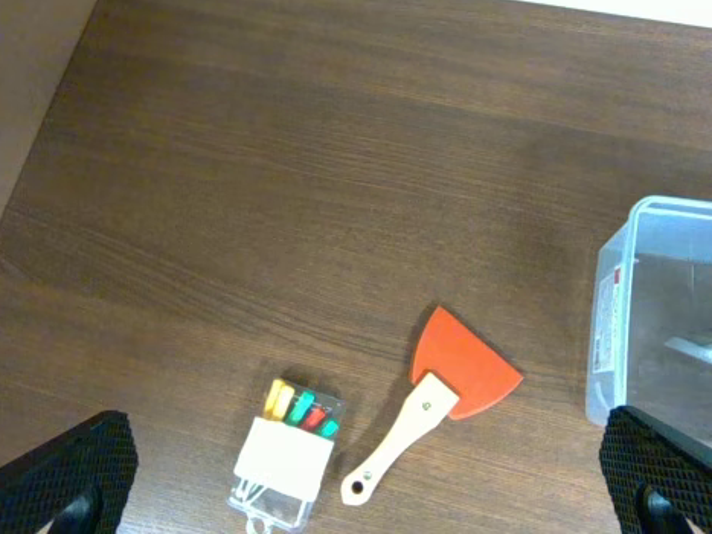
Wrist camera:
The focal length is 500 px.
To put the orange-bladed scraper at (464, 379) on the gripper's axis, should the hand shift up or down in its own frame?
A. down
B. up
A
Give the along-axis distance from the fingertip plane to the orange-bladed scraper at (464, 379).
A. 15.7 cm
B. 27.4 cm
B
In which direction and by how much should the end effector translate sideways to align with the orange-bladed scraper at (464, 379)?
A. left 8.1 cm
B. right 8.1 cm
B
